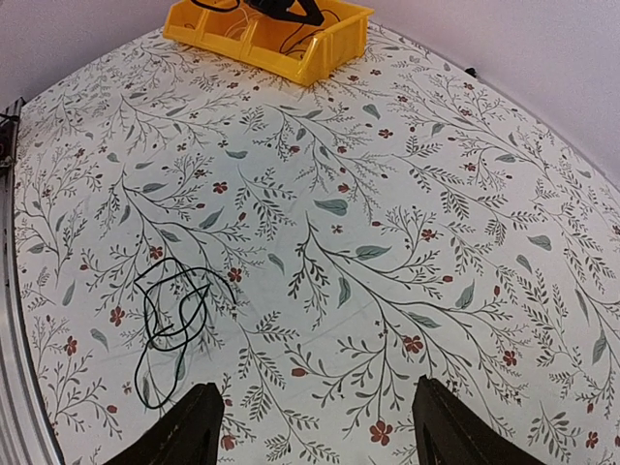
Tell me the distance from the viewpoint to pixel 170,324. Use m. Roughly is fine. Roughly 0.26 m from the viewpoint.
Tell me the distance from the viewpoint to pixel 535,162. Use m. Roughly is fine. Roughly 0.35 m from the viewpoint.
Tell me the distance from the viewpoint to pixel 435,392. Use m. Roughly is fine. Roughly 0.08 m from the viewpoint.
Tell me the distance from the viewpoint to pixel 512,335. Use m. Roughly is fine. Roughly 0.24 m from the viewpoint.
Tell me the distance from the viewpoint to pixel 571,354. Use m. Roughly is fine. Roughly 0.23 m from the viewpoint.
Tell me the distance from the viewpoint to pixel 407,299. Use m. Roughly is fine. Roughly 0.27 m from the viewpoint.
